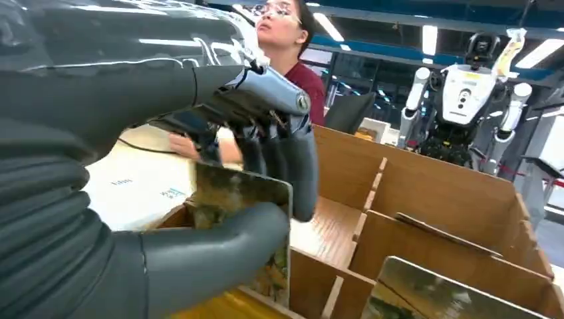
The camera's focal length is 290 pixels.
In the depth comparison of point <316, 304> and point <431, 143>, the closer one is point <316, 304>.
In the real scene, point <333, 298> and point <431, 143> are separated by 1946mm, point to point.
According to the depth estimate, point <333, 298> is 123mm from the camera.
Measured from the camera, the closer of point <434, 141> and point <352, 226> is point <352, 226>.
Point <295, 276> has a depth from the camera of 145mm.
